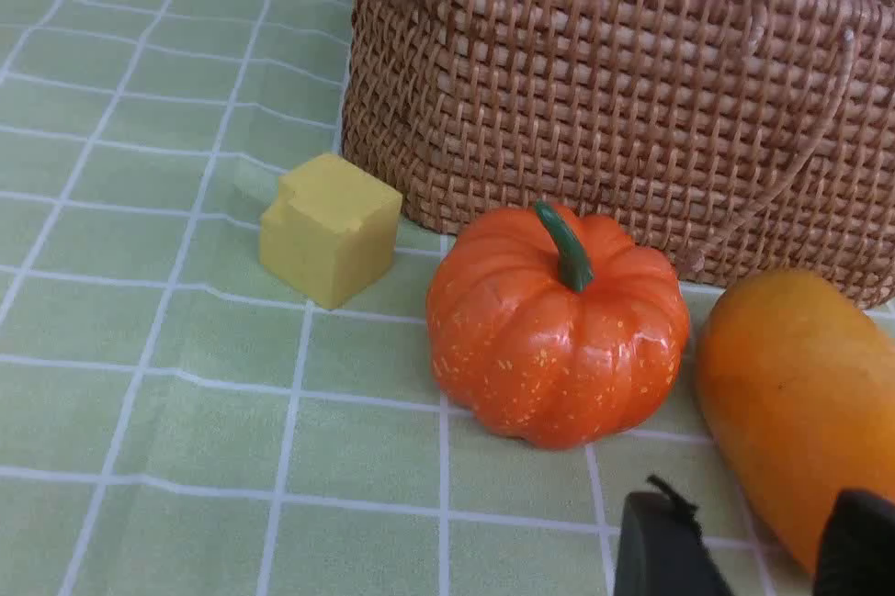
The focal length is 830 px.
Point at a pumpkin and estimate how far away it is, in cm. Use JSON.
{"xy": [554, 331], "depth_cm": 23.1}
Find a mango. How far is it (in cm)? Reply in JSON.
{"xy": [829, 404], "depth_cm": 23.1}
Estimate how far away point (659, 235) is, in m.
0.324
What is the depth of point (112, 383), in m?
0.255
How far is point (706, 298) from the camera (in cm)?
33.9
